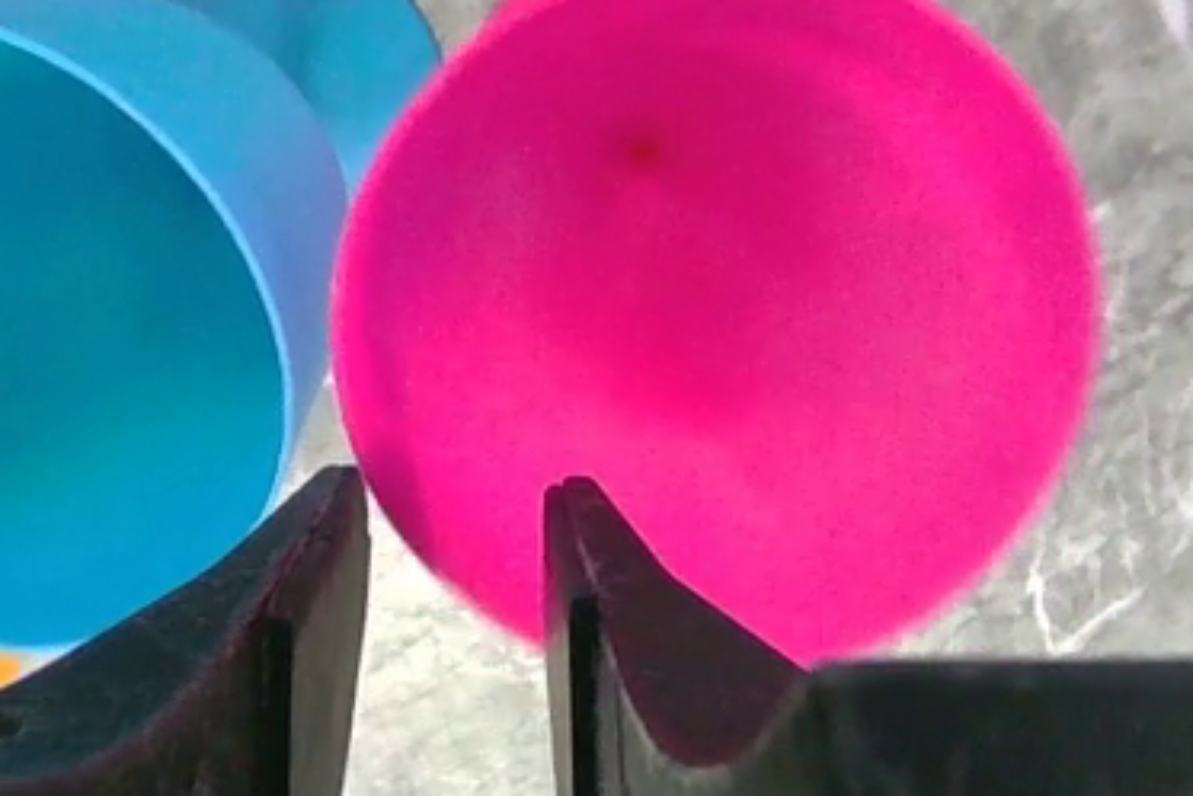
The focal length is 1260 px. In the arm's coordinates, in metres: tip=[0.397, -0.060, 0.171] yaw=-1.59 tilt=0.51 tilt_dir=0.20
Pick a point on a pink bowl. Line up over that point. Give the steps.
Pink bowl: pixel (724, 238)
Where the gripper would land: (496, 419)
Offset right in the image ≈ 0.029 m
Offset up in the image ≈ 0.021 m
Image right, in the arm's axes = (cos(yaw), sin(yaw)) = (cos(-1.59), sin(-1.59)) = (-0.019, -1.000)
Image up, in the arm's axes = (-sin(yaw), cos(yaw)) = (1.000, -0.019)
Move = offset right × image right + offset up × image up = 0.029 × (-0.019, -1.000) + 0.021 × (1.000, -0.019) = (0.020, -0.029) m
New position = tip + move = (0.397, -0.060) + (0.020, -0.029) = (0.417, -0.089) m
Distance to move = √(0.020² + (-0.029)²) = 0.035 m
Lined up before the move (within 0.02 m)? 0.035 ≥ 0.02, so no
